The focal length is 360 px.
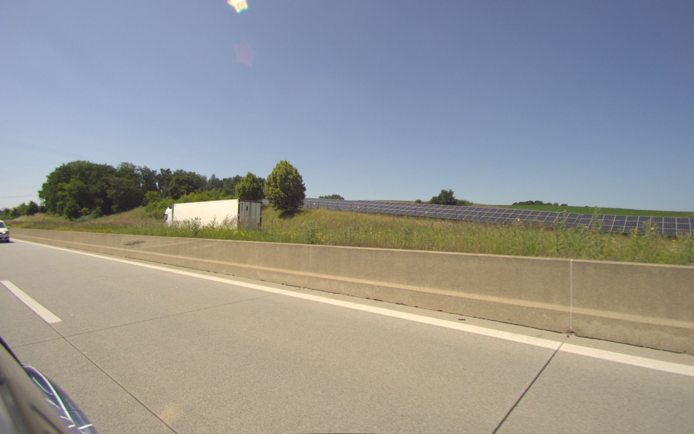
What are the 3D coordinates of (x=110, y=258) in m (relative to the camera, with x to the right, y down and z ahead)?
(-9.42, 1.70, 14.73)

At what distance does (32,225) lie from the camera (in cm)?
3262

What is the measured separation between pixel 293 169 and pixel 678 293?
51.2 m

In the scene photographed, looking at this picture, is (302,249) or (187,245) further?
(187,245)

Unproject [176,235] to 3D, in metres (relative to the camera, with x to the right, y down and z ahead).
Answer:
(-5.98, 0.71, 13.05)

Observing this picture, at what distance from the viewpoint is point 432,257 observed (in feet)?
19.8

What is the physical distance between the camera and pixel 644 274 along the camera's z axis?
13.9ft

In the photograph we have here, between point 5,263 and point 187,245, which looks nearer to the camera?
point 187,245

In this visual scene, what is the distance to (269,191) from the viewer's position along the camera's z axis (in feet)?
172

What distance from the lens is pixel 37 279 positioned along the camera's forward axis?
30.5 ft

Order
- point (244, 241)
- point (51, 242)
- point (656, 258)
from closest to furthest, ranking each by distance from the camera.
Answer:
point (656, 258)
point (244, 241)
point (51, 242)

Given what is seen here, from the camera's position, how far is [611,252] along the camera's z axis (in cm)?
482

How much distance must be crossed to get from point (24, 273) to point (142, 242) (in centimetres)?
389

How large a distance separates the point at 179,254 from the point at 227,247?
9.38 feet

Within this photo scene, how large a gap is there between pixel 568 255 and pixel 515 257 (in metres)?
0.72

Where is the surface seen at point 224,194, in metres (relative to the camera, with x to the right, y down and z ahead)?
(-21.67, -3.81, 66.56)

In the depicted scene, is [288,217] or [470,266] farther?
[288,217]

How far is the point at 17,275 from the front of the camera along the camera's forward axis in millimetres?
10292

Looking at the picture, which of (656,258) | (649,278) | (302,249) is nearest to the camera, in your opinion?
(649,278)

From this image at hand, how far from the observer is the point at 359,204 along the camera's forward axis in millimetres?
65726

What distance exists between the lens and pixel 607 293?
4439mm

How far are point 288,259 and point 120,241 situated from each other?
11269mm

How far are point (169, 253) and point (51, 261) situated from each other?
5493 millimetres
